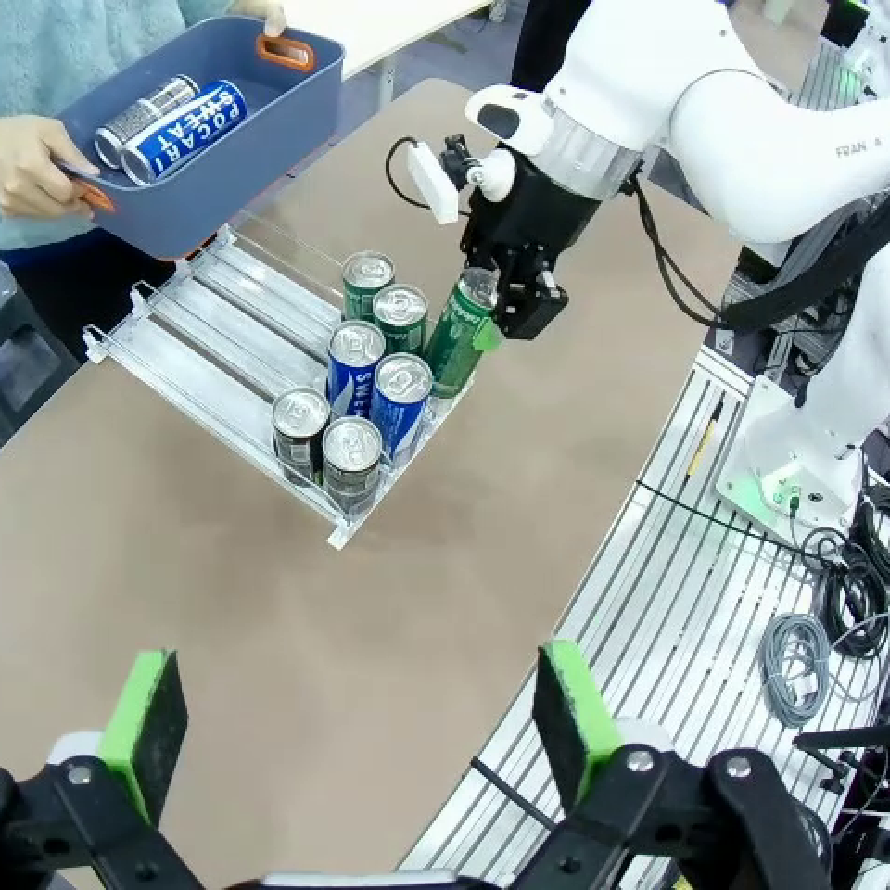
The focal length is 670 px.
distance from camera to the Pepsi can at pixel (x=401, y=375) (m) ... 0.59
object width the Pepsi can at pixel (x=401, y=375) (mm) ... 47
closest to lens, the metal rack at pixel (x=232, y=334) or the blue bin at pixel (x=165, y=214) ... blue bin
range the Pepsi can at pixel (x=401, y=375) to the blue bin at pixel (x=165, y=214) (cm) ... 26
